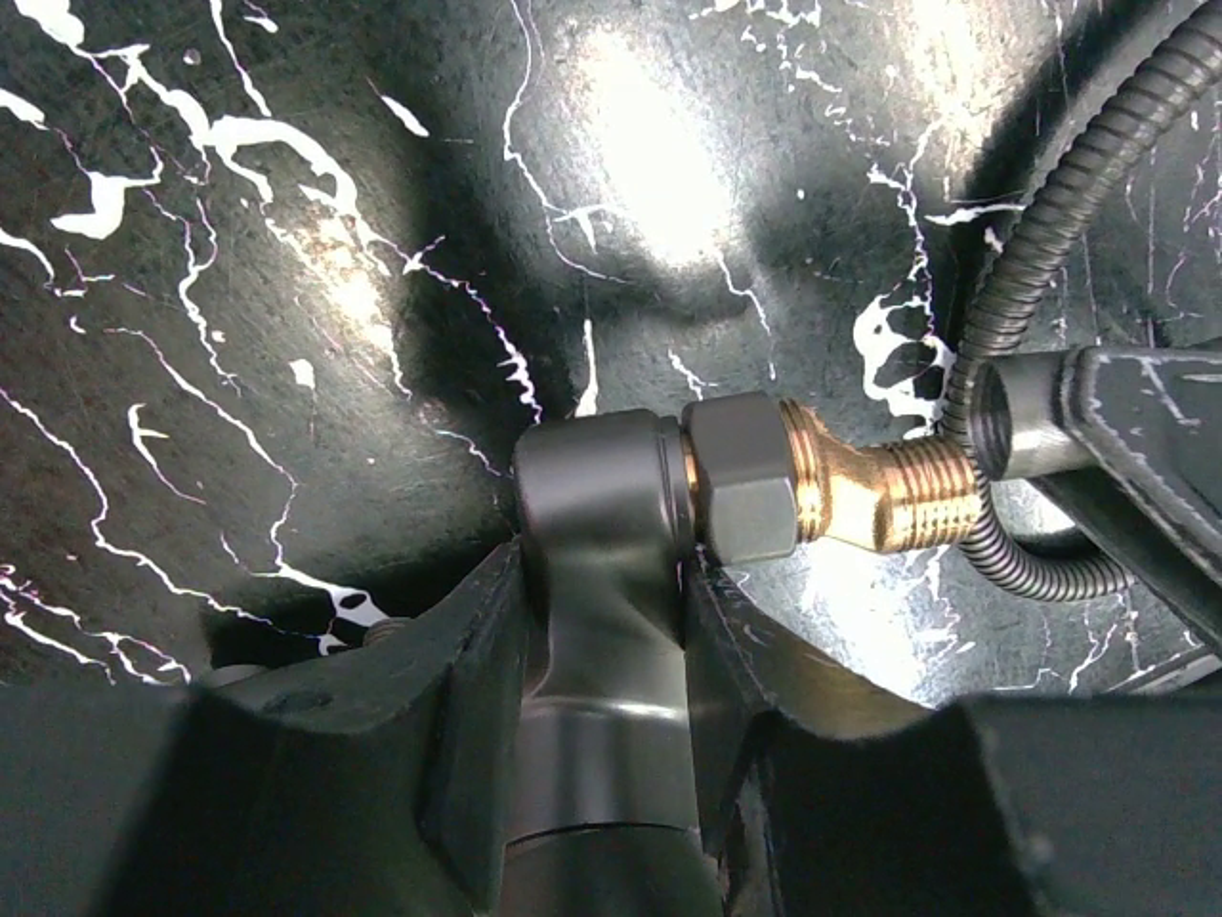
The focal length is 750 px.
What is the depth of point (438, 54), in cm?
14.1
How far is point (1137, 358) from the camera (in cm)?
11.3
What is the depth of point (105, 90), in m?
0.134
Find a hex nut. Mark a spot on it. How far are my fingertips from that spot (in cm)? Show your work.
Where the fingertips would meet: at (604, 562), depth ≈ 14.9 cm
Hex nut: at (736, 434), depth ≈ 12.1 cm
Forward = object depth - fingertip depth = 12.1 - 14.9 = -2.8 cm
Right of the fingertips ≈ 2.2 cm
Down from the fingertips ≈ -2.4 cm
Straight-line distance = √(forward² + right² + down²) = √((-2.8)² + 2.2² + (-2.4)²) = 4.3 cm
